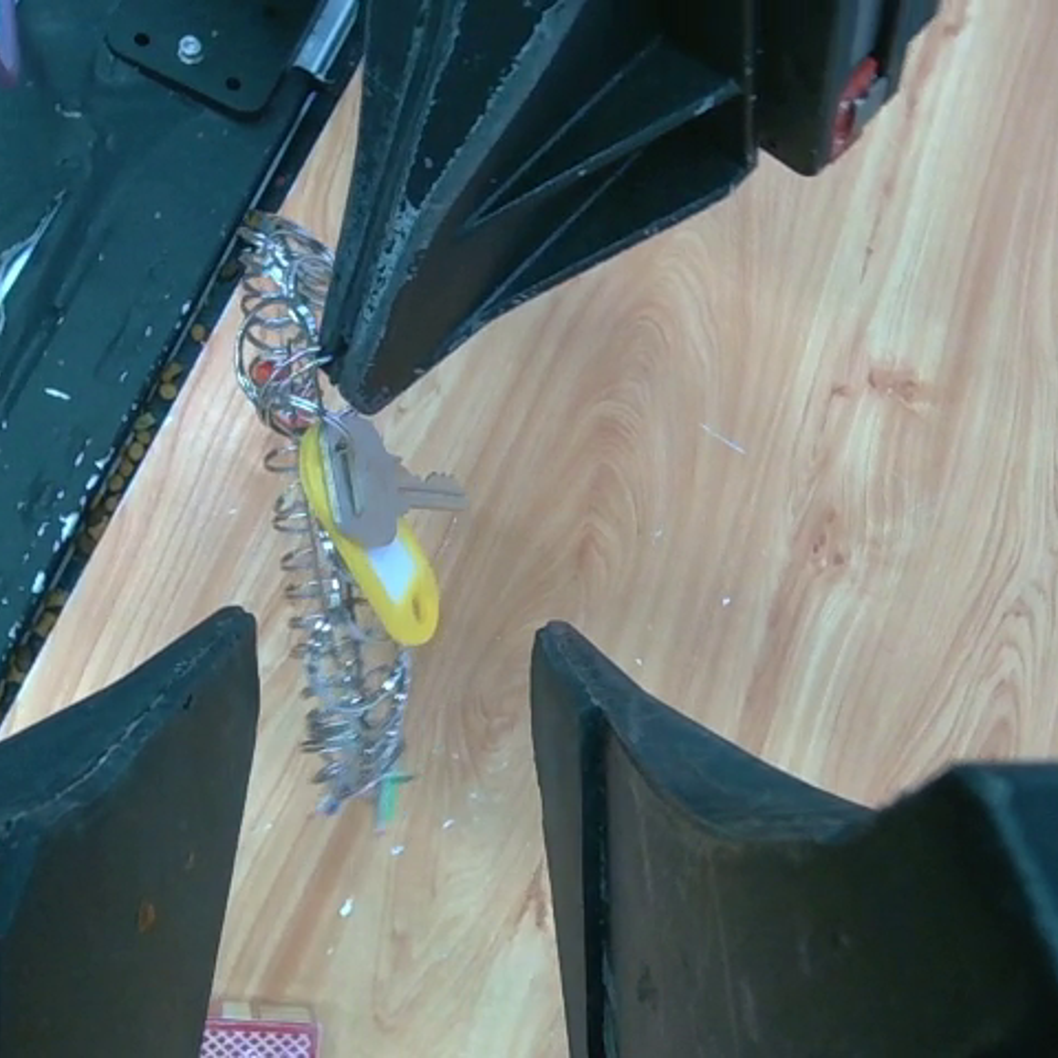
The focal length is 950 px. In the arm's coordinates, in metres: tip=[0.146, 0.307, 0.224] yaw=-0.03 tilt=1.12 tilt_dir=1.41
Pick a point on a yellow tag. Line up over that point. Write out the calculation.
Yellow tag: at (389, 571)
Where the gripper would land: (271, 699)
Gap right in the picture ≈ 0.004 m
Gap up in the picture ≈ 0.014 m
Picture right, in the arm's axes = (cos(yaw), sin(yaw)) = (cos(-0.03), sin(-0.03)) = (1.000, -0.030)
Picture up, in the arm's axes = (-sin(yaw), cos(yaw)) = (0.030, 1.000)
Move = gap right * picture right + gap up * picture up = 0.004 * (1.000, -0.030) + 0.014 * (0.030, 1.000) = (0.004, 0.014) m
Goal = tip + move = (0.146, 0.307) + (0.004, 0.014) = (0.150, 0.321) m
Length of the move = sqrt(0.004^2 + 0.014^2) = 0.015 m
Lined up before moving (within 0.02 m)? 0.015 < 0.02, so yes
